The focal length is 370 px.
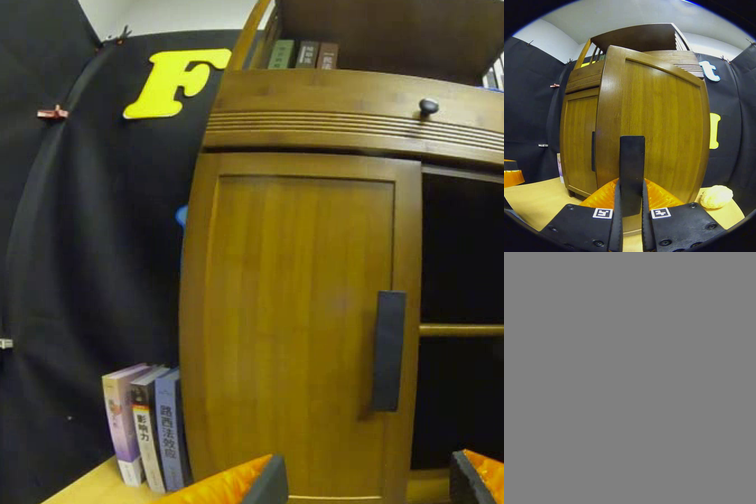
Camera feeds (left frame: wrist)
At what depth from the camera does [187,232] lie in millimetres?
431

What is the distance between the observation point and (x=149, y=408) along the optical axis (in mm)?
537

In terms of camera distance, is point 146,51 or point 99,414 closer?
point 99,414

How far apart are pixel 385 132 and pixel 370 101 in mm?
62

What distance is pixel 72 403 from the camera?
0.841 meters

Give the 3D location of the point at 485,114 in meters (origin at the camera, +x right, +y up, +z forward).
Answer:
(0.304, 0.233, 0.391)

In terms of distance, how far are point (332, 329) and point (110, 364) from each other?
0.719 metres

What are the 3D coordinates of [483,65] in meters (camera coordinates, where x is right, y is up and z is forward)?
(0.576, 0.628, 0.724)

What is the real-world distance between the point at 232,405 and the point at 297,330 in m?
0.135

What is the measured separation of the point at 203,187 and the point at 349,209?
18.3 cm

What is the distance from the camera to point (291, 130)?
0.438 m

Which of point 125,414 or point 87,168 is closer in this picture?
point 125,414

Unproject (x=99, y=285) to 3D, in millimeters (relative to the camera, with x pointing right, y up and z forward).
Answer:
(-417, -85, 899)

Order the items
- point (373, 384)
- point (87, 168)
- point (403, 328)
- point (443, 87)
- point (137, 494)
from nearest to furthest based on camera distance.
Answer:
point (373, 384), point (403, 328), point (443, 87), point (137, 494), point (87, 168)

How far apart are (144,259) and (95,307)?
19.8 centimetres

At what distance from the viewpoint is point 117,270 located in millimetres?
909

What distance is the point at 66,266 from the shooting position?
89.5 centimetres

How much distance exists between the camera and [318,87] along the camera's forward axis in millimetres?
449

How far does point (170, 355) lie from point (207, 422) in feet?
1.678

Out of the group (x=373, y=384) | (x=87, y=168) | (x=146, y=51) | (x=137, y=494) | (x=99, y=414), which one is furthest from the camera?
(x=146, y=51)

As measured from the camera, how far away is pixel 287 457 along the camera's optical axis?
39.0cm

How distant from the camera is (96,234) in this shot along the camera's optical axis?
36.11 inches

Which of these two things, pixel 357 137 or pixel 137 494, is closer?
pixel 357 137
